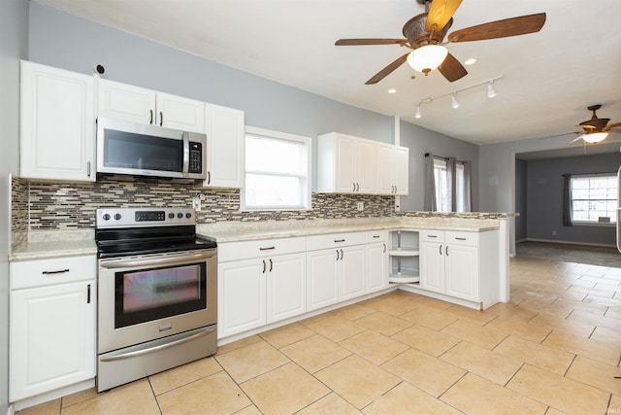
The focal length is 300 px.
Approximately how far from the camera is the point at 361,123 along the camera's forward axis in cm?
458

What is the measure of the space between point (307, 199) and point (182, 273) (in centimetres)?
195

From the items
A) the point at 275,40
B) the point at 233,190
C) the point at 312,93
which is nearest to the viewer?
the point at 275,40

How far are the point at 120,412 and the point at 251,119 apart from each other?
274cm

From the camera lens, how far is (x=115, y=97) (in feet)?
7.53

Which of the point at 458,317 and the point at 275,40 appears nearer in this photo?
the point at 275,40

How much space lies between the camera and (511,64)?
320cm

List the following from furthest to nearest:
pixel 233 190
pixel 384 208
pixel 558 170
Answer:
1. pixel 558 170
2. pixel 384 208
3. pixel 233 190

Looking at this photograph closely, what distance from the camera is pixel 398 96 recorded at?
411cm

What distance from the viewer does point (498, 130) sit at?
19.7 ft

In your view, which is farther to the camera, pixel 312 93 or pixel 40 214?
pixel 312 93

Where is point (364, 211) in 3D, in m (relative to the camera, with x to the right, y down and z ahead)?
(0.82, 0.06, 4.62)

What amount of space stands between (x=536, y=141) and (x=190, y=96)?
23.3 ft

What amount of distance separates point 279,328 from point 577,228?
33.0ft

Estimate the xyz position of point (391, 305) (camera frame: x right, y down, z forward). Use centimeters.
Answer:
(96, 116, 360)

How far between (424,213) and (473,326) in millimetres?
2002

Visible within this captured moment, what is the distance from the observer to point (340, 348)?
253cm

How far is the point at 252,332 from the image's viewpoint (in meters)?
2.78

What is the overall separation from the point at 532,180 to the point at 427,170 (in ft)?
20.6

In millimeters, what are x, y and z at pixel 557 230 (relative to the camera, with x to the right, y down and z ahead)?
(7502, 707, 9227)

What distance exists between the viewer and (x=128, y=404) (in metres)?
1.82

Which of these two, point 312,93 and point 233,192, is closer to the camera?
point 233,192

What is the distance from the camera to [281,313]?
9.49ft
